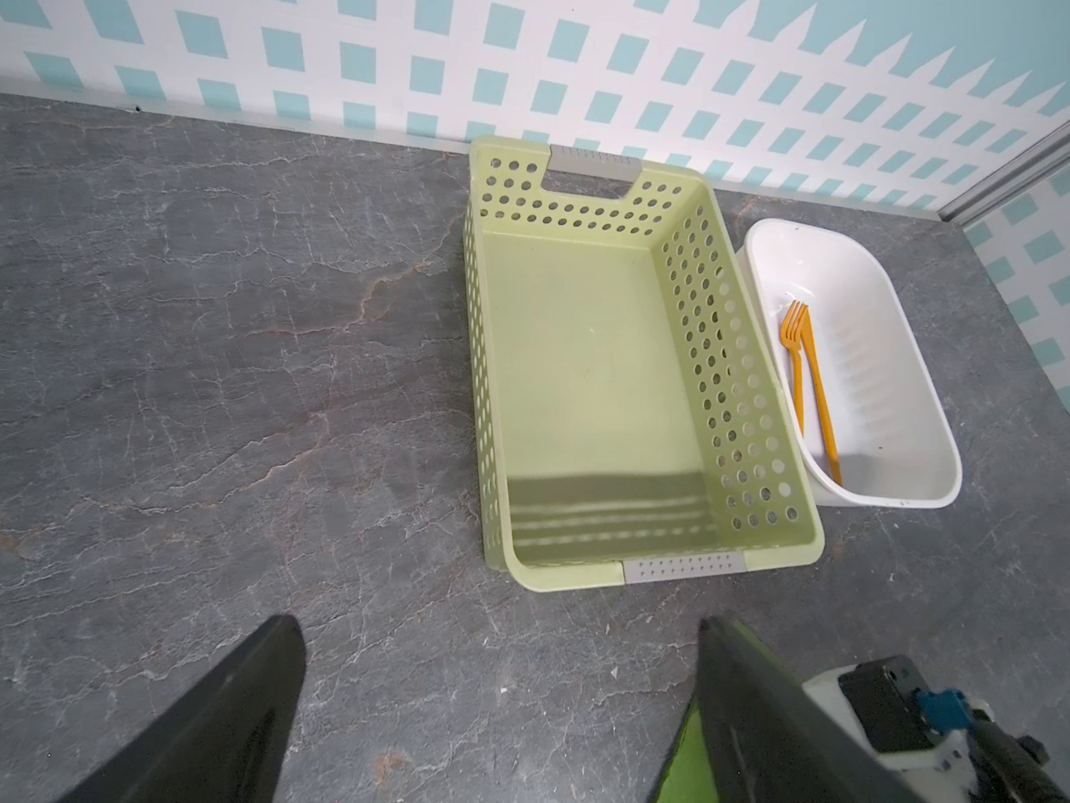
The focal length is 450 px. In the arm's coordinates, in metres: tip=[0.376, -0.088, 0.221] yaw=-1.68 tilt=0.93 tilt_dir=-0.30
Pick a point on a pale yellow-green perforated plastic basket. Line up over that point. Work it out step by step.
Pale yellow-green perforated plastic basket: at (642, 472)
Where the gripper would land: (407, 626)
Gap right in the image ≈ 0.175 m
Gap up in the image ≈ 0.100 m
Image right, in the arm's axes = (cos(yaw), sin(yaw)) = (cos(-1.68), sin(-1.68)) = (-0.109, -0.994)
Image up, in the arm's axes = (-sin(yaw), cos(yaw)) = (0.994, -0.109)
Move = gap right × image right + gap up × image up = 0.175 × (-0.109, -0.994) + 0.100 × (0.994, -0.109) = (0.080, -0.185) m
Target = tip + move = (0.376, -0.088) + (0.080, -0.185) = (0.456, -0.273) m
Length of the move = √(0.080² + (-0.185)²) = 0.202 m
Already lined up (within 0.02 m)? 0.202 ≥ 0.02, so no
